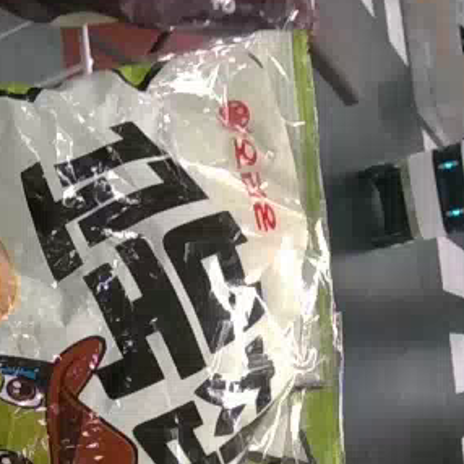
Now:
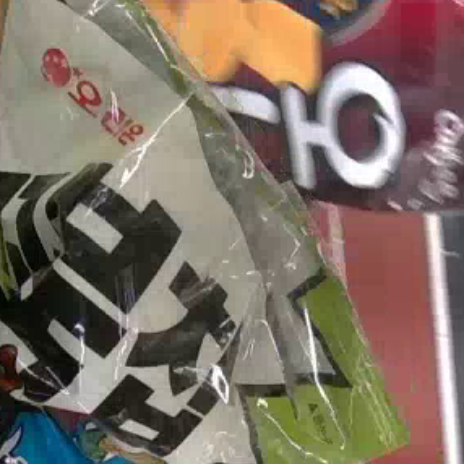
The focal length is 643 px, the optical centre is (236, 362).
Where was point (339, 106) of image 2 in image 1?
out of view
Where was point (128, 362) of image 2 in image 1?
moved
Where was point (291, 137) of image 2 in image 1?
out of view
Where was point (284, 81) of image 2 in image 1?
out of view
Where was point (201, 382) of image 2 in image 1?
moved
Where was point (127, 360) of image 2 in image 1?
moved
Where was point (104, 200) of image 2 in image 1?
moved
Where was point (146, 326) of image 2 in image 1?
moved
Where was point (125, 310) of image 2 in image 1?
moved
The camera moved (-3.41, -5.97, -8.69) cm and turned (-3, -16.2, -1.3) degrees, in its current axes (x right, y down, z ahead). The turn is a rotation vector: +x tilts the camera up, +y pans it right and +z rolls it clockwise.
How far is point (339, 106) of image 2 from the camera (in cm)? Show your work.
Match in image 1: out of view, so can't triangulate
Depth by eye: about 26.7 cm
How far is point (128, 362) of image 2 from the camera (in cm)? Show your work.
Match in image 1: it moved, so can't triangulate
Depth by eye: about 15.6 cm
